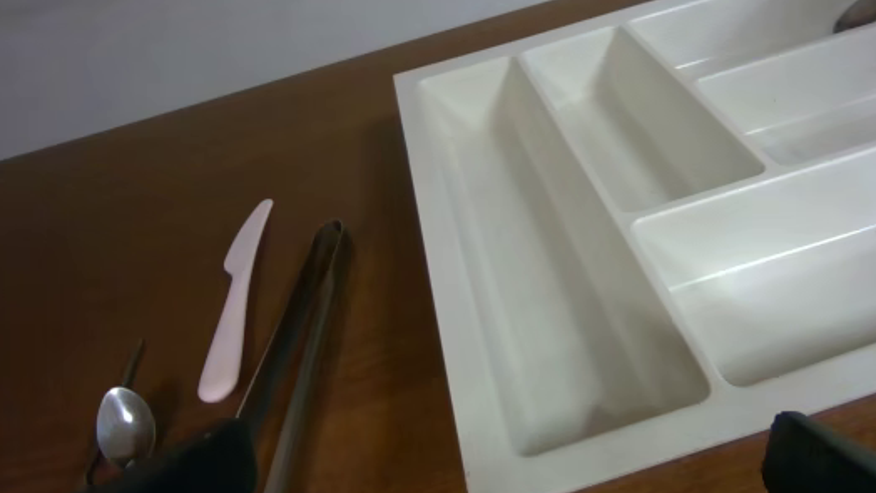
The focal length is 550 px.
[request] Should someone who says the spoon at pixel (122, 418) appears right of the gripper in the wrist camera view be corrected?
[reply] Yes.
[request] Taking the spoon at pixel (122, 418) as zero, is the gripper's sideways error toward the camera's left or right?
[reply] Right.
